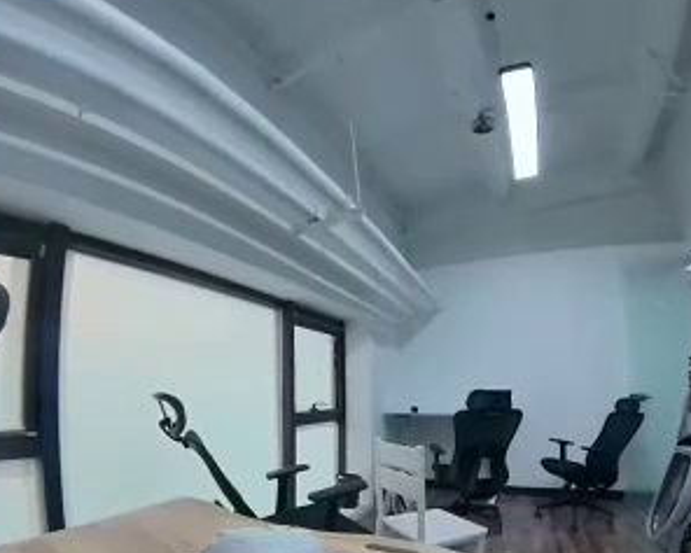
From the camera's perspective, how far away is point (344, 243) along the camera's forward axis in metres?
2.291

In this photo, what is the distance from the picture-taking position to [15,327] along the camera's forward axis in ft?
3.228

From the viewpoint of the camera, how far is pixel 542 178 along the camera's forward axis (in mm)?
4057

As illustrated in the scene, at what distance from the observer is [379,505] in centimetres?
154.4

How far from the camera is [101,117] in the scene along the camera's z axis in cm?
102.9

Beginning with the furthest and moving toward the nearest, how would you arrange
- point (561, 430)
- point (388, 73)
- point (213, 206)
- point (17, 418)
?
point (561, 430)
point (388, 73)
point (213, 206)
point (17, 418)

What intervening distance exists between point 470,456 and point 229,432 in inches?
70.45

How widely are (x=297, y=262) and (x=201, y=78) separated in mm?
1398

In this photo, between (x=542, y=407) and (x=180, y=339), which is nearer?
(x=180, y=339)

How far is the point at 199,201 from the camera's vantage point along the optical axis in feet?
5.293

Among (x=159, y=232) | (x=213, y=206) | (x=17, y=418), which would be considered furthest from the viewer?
(x=213, y=206)

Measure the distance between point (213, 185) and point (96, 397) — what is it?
1.090m

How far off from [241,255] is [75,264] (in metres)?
0.836

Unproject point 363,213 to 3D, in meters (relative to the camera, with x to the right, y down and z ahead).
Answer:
(0.093, -0.326, 1.899)

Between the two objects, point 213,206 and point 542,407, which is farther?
point 542,407

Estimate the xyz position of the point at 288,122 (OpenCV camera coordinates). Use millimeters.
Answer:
(-353, -1057, 2409)

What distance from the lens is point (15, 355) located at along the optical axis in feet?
3.128

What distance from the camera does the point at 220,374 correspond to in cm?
194.0

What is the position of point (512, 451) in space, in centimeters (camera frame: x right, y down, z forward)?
(183.1, 170.9, 331.9)

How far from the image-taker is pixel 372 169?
12.414 ft

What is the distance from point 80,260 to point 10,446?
2.815 ft

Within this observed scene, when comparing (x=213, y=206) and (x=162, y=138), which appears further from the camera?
(x=213, y=206)

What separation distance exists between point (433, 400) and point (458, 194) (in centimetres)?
238.4
